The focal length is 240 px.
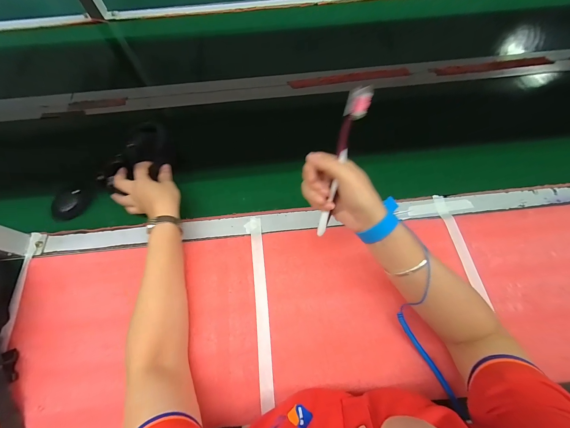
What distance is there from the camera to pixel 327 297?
396mm

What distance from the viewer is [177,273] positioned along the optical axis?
0.38 m

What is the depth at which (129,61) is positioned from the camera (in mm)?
875

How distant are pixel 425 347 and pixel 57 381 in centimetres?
54.5

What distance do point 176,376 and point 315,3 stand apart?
98.3 centimetres

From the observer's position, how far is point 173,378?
0.30 meters

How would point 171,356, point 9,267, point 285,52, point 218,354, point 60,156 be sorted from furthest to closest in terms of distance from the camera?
point 60,156 → point 285,52 → point 9,267 → point 218,354 → point 171,356

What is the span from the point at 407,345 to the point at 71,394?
0.50 m

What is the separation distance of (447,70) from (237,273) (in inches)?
27.28

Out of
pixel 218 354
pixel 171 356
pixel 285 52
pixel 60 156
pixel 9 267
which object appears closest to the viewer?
pixel 171 356

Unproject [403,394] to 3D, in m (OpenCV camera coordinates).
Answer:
(0.145, 0.221, 0.299)

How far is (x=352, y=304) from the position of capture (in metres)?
0.39

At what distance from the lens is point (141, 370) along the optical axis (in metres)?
0.30

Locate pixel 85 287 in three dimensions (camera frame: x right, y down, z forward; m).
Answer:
(-0.337, 0.124, 0.413)

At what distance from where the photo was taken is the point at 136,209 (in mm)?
437

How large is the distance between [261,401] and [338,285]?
19.7 cm

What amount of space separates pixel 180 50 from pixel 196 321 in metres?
0.86

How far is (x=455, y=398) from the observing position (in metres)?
0.33

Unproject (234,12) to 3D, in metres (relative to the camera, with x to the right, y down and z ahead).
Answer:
(-0.151, -0.605, 0.738)

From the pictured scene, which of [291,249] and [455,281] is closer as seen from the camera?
[455,281]

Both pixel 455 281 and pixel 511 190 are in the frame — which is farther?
pixel 511 190

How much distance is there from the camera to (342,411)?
0.889 ft
